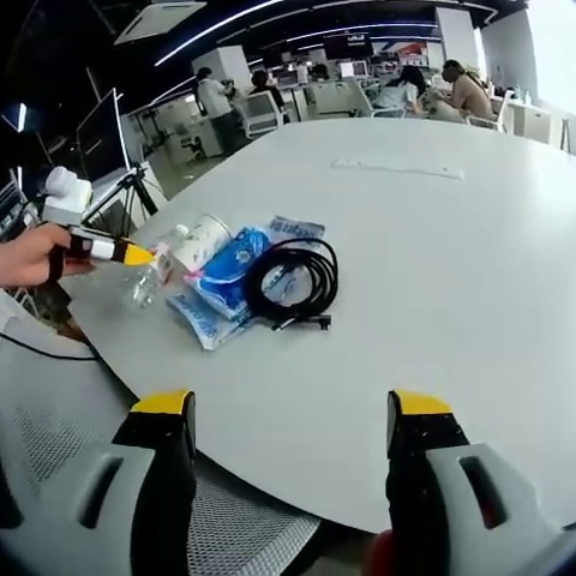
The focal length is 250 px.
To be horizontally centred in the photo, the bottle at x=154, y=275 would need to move right.
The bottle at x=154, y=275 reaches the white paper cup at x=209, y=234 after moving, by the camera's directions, 9.5 centimeters to the right, 5.7 centimeters up and 1.3 centimeters back.
